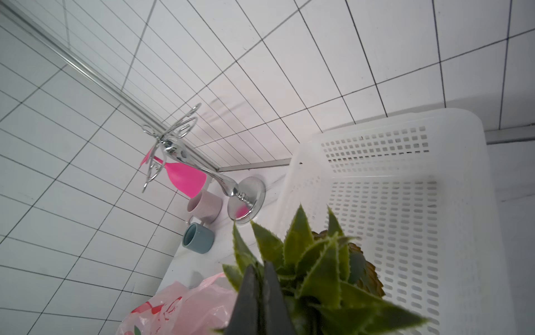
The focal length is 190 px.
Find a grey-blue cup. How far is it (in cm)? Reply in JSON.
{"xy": [197, 240], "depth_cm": 57.4}
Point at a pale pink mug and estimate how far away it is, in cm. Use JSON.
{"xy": [205, 205], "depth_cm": 64.6}
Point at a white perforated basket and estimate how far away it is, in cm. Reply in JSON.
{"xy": [398, 172], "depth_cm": 33.2}
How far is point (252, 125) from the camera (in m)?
0.53
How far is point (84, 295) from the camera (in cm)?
57.9
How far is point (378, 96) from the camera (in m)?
0.32
